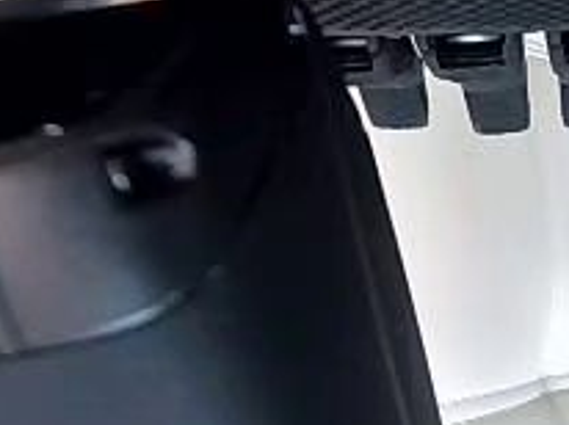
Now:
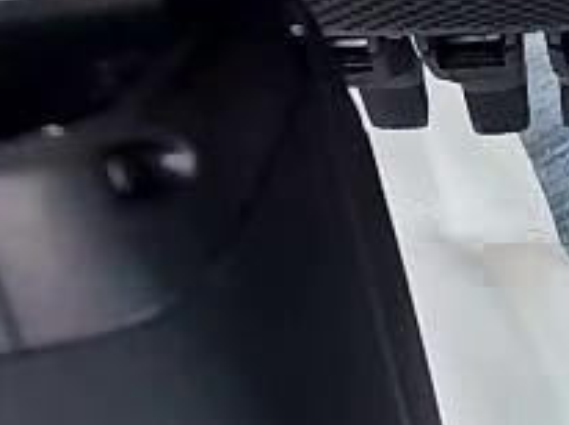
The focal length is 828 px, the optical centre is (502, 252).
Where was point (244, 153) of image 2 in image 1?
on the gripper
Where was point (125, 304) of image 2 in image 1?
on the gripper
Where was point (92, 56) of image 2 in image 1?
on the gripper
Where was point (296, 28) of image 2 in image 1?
on the gripper
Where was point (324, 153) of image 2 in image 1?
on the gripper
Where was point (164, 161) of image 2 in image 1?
on the gripper
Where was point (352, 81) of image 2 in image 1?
on the gripper
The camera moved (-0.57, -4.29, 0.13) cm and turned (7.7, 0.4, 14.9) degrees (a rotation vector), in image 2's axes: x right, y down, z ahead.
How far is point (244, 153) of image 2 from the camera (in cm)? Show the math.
Match in image 1: it moves with the camera, so can't triangulate
Depth by eye ≈ 5.0 cm
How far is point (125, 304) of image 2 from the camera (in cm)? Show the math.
Match in image 1: it moves with the camera, so can't triangulate
Depth by eye ≈ 4.5 cm
